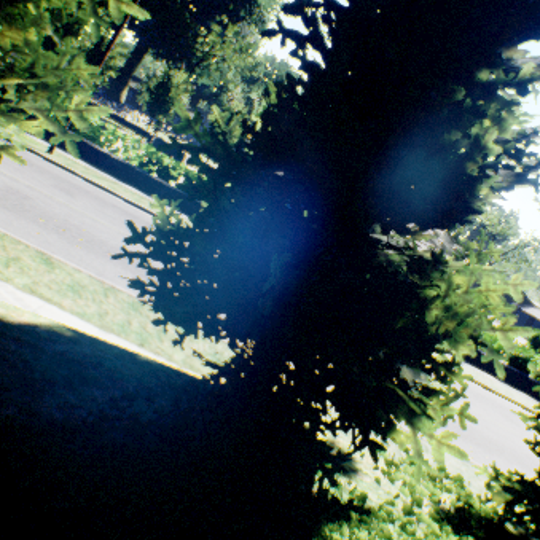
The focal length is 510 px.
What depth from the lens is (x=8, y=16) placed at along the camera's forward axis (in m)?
4.28

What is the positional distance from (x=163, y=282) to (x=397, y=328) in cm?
228

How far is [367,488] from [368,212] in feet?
9.20

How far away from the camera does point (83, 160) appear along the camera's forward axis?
21.9 m

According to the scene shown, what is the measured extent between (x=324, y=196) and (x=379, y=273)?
1.22 m

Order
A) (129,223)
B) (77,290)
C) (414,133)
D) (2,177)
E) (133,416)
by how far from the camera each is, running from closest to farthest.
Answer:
(414,133), (133,416), (129,223), (77,290), (2,177)

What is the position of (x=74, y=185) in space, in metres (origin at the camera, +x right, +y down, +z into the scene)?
(-6.13, -2.78, 17.18)

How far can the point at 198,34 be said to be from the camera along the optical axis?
70217mm

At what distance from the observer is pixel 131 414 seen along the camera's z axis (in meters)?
4.62

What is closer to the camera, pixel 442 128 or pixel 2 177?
pixel 442 128

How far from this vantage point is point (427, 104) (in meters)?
3.75

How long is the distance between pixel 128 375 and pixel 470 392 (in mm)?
15647

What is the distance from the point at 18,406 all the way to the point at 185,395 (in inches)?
62.0

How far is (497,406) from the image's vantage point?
1803 cm

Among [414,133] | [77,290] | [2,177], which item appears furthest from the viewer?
[2,177]

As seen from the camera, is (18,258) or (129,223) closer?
(129,223)

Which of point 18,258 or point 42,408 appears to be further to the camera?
point 18,258

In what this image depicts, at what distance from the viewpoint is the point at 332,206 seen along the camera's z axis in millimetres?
4582

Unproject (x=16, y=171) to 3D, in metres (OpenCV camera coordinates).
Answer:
(-6.95, -2.84, 15.24)

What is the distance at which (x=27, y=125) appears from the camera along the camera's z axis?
19.1ft

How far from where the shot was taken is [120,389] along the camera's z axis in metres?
5.00

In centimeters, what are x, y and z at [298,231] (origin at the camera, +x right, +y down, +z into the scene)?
(32, -42, 550)

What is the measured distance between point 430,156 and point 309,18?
1608 mm
